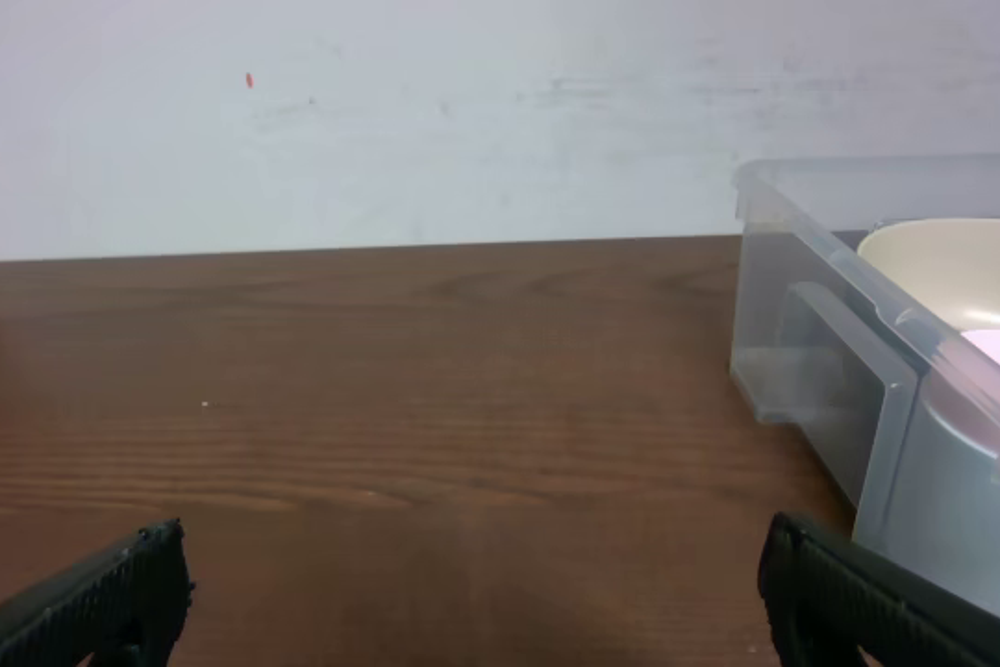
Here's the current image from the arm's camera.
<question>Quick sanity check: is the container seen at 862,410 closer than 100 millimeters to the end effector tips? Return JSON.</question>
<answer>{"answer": false}</answer>
